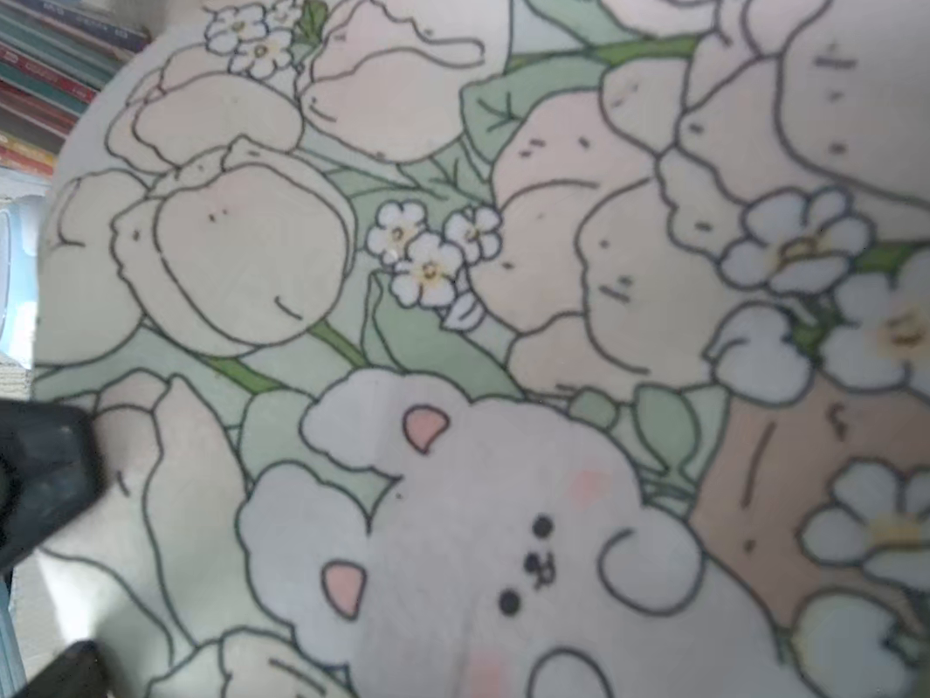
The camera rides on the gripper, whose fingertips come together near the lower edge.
Judging by the wrist camera, the tool tip reaches alignment with the coaster near (545,374) by moving up.
By my estimate, the coaster near (545,374) is 9 cm from the camera.
With the gripper as reference, the coaster near (545,374) sits to the right.
